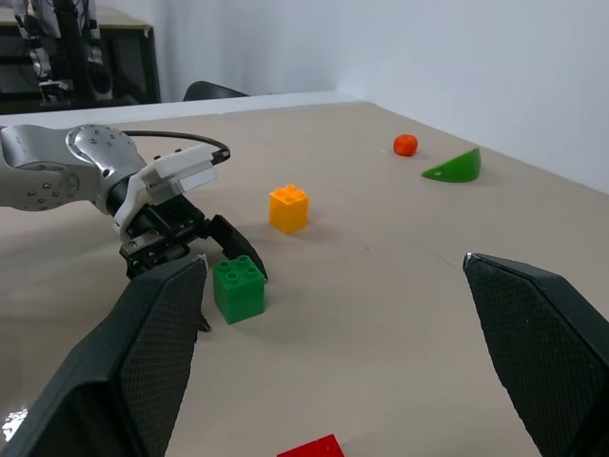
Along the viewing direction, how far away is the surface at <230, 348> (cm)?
26.7 cm
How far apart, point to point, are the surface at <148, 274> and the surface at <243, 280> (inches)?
7.9 in
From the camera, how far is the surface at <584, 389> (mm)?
61 mm
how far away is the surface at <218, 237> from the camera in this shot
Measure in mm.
326 mm
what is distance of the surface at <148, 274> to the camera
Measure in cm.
7.8 cm
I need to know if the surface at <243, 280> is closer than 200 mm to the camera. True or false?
false
